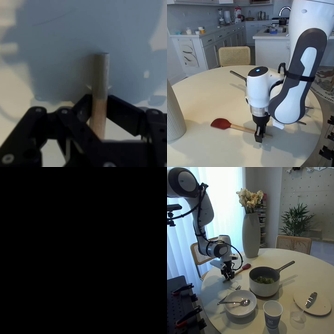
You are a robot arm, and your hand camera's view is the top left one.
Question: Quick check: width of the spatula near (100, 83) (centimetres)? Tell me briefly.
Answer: I'd say 1.3 centimetres.

